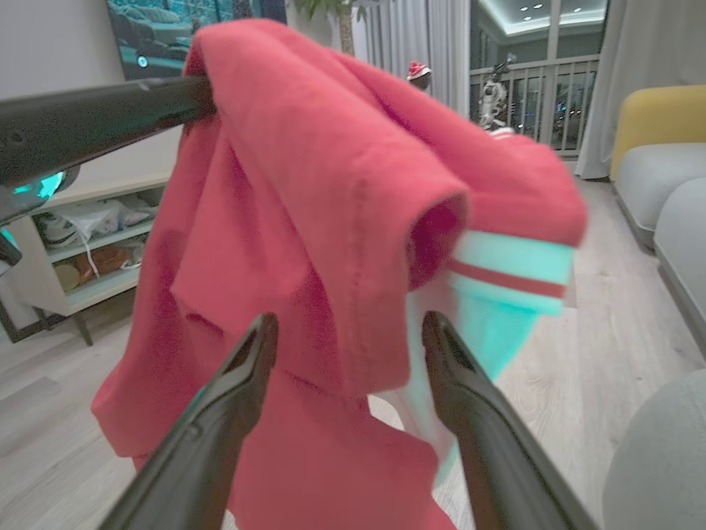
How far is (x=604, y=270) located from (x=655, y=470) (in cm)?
130.2

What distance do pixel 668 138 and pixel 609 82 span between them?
0.92 metres

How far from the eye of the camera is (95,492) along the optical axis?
0.72 meters

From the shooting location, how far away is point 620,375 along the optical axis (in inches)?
35.21

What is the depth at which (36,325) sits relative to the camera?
4.744 ft

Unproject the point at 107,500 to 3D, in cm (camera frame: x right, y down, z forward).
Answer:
(-47.9, 45.9, 69.4)

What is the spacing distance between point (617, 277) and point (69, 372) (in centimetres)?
193.9

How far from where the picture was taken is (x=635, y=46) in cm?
265.5

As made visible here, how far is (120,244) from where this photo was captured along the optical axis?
152.2cm

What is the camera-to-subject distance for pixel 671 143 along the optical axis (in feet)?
6.67

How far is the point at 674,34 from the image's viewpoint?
2509 mm

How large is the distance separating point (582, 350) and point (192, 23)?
209.4 cm

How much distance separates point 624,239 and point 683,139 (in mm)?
1015

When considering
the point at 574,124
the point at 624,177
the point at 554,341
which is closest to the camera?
the point at 554,341

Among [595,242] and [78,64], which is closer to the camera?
[78,64]

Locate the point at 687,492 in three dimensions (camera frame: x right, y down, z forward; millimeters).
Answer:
(280, 191, 301)

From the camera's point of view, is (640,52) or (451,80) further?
(451,80)

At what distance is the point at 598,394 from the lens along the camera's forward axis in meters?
0.84

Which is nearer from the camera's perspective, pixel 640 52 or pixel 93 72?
pixel 93 72

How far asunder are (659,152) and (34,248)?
2.76m

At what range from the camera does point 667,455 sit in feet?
1.14

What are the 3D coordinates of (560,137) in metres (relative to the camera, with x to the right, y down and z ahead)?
(1.904, -1.173, 3.402)

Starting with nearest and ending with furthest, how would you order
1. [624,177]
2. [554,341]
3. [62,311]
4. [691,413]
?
[691,413] < [554,341] < [62,311] < [624,177]
